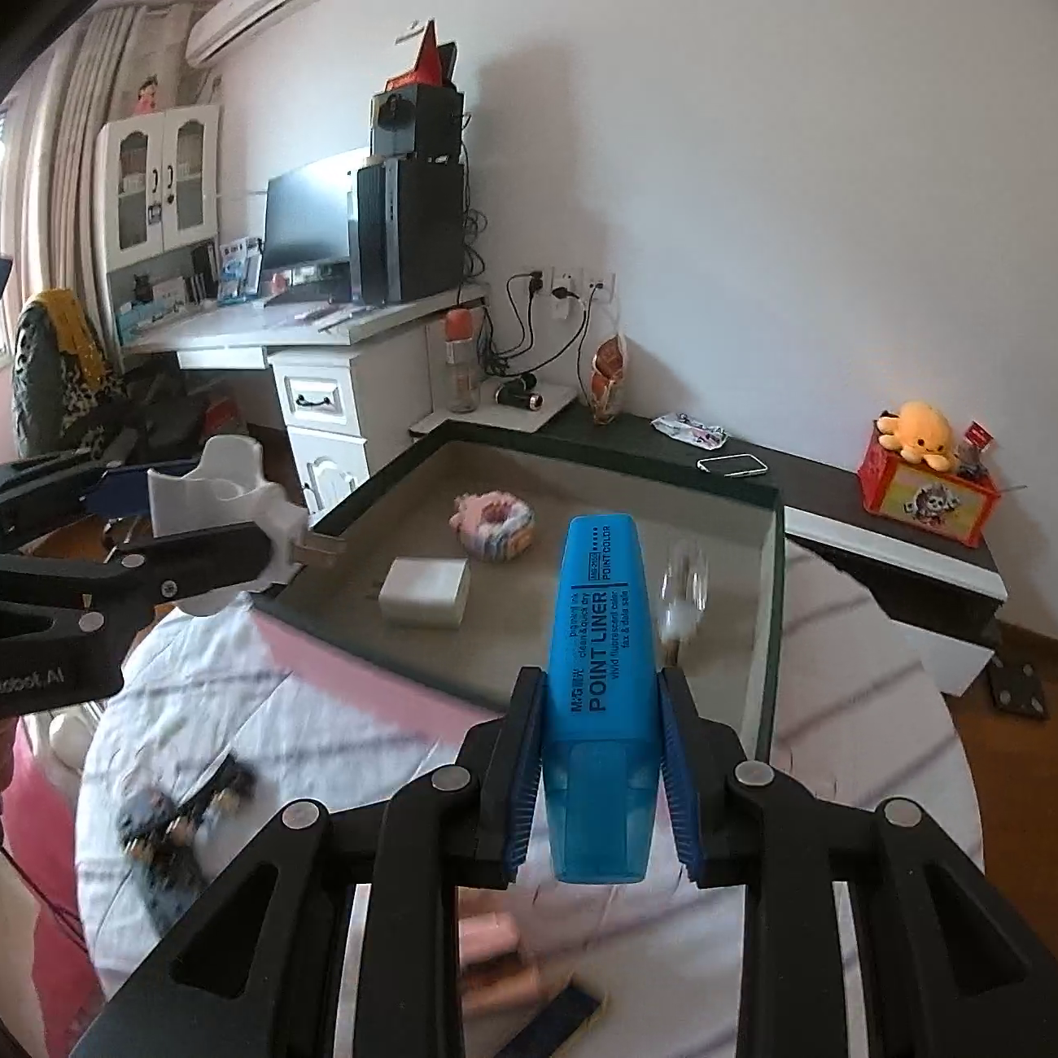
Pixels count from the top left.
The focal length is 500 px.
Q: how wide the blue highlighter at pixel (600, 706) is (centimeters)? Number only.
A: 2.3
Q: Which one is deeper in the image, the red box at pixel (948, 504) or the white curved holder at pixel (229, 490)?
A: red box
Q: I'd like the distance from the camera to the blue highlighter at pixel (600, 706). Give it in centimeters. Number only.
A: 9.9
